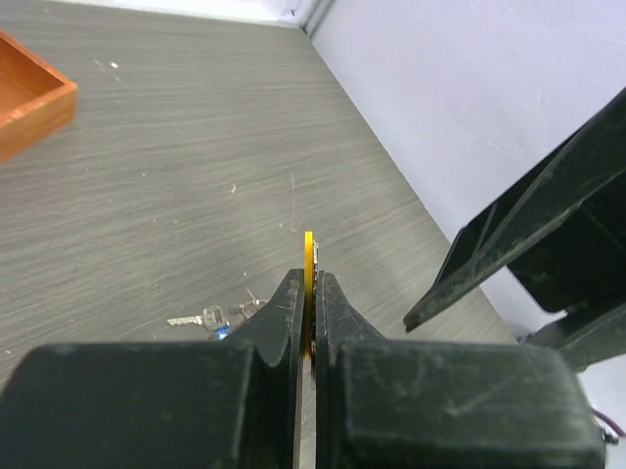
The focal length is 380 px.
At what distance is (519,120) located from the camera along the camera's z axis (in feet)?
1.887

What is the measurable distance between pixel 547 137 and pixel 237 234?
0.469 m

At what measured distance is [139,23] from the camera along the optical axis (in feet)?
1.715

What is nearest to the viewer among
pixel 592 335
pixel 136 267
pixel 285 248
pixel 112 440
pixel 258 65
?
pixel 112 440

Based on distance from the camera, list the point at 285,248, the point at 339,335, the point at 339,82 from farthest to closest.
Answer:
the point at 339,82 → the point at 285,248 → the point at 339,335

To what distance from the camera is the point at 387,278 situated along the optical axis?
0.528m

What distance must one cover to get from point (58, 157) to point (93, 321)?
0.565ft

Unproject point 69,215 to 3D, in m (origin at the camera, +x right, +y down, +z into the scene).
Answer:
(-0.226, -0.019, 0.353)

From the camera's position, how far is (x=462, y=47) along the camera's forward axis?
60.2cm

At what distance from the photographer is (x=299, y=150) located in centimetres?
56.6

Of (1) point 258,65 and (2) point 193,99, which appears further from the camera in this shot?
(1) point 258,65

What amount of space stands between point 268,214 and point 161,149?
14.5cm

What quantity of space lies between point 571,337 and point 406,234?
0.465 m

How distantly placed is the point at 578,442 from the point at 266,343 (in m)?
0.059

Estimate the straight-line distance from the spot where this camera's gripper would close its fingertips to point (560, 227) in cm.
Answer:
11.6

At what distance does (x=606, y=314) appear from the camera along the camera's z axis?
0.447 ft

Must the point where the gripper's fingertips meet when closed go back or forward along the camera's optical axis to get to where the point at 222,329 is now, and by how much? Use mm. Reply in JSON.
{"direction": "forward", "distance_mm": 222}

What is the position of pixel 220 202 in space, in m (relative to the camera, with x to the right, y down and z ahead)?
(-0.108, -0.039, 0.448)

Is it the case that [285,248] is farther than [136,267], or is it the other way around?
[285,248]

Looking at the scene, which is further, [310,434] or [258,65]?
[258,65]

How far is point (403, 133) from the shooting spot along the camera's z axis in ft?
2.341

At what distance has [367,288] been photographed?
499 millimetres

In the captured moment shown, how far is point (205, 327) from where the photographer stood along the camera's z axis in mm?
366

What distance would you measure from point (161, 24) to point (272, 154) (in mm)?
251

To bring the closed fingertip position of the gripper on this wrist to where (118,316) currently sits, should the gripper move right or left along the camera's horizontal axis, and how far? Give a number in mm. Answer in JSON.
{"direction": "left", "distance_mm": 168}

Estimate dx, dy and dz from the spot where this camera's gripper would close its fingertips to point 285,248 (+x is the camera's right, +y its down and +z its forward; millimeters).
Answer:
(-32, -2, 314)

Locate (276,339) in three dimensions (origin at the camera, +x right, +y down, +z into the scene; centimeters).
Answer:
(-0.8, 2.2, 8.1)
